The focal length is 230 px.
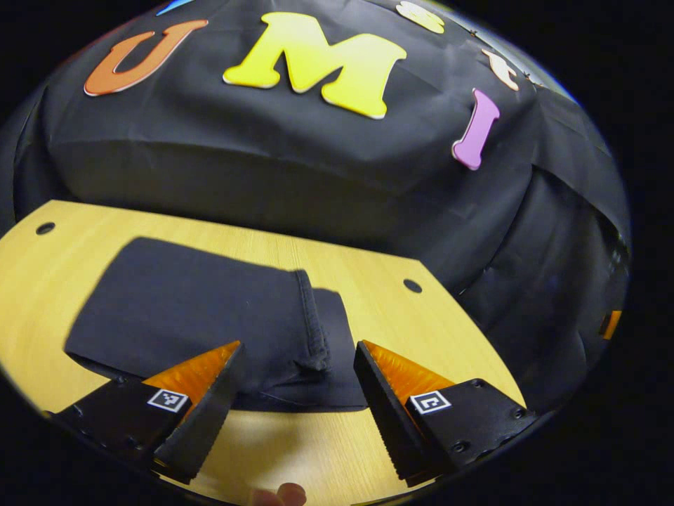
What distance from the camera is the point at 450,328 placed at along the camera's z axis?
46.2cm

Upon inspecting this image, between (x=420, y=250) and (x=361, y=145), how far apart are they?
0.436 metres

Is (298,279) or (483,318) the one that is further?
(483,318)

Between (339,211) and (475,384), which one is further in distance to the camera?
(339,211)

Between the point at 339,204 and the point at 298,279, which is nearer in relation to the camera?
the point at 298,279

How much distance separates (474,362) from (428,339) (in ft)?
0.496

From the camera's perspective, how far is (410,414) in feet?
0.213

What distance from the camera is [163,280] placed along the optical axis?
0.788ft

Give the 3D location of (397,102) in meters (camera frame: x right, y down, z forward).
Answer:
(0.160, -0.408, 0.416)

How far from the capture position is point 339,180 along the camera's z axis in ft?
1.614

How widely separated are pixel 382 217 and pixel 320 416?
0.534 meters

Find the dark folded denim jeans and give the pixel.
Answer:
(196, 316)

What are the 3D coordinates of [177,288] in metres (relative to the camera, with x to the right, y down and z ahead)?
(-0.210, 0.054, 0.242)

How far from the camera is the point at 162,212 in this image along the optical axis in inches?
15.10

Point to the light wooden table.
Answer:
[34, 281]

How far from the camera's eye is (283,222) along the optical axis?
516 millimetres

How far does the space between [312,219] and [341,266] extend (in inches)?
5.79

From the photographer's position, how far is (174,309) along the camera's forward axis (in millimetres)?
212

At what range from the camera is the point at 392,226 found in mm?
627
